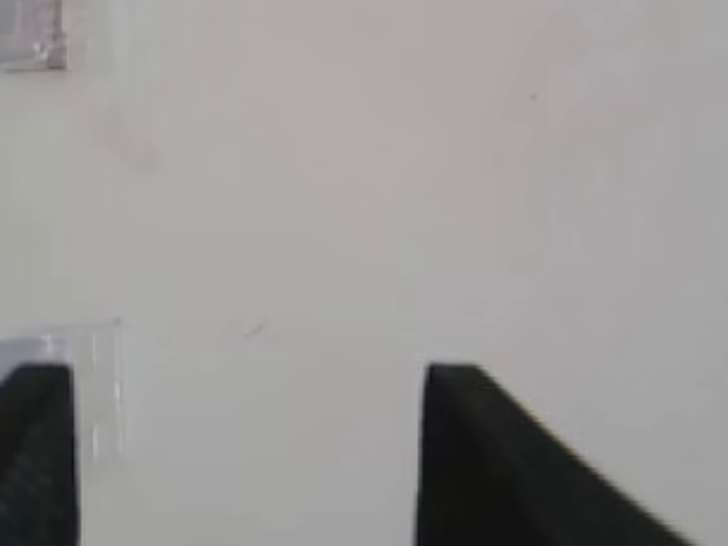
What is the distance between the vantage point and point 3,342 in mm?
324

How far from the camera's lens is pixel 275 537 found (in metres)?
0.311

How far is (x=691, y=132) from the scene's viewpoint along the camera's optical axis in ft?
1.233

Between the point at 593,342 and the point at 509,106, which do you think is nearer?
the point at 593,342

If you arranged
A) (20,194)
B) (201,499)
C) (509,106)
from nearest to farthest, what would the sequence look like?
(201,499) < (20,194) < (509,106)

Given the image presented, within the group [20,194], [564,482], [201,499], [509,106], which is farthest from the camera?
[509,106]

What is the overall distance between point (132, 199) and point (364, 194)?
0.070 metres

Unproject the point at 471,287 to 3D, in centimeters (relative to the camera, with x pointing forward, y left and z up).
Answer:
(34.7, -3.1, -0.4)

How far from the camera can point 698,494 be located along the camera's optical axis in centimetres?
33.0

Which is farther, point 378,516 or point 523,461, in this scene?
point 378,516

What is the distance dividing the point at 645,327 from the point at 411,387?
0.071m

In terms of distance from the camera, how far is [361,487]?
0.320 m

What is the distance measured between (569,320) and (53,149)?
6.39 inches

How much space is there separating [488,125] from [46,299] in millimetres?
146

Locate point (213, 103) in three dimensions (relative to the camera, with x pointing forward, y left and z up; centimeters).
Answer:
(36.1, 4.7, 5.3)

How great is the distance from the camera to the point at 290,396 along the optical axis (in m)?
0.327

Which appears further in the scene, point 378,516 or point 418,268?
point 418,268

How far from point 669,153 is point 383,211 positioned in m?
0.092

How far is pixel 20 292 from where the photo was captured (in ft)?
1.082

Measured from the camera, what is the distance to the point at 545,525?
0.088 meters

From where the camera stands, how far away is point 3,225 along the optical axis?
337mm

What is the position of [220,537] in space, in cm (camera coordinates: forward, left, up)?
(31.0, 3.8, -7.0)

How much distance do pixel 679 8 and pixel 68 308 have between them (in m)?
0.222
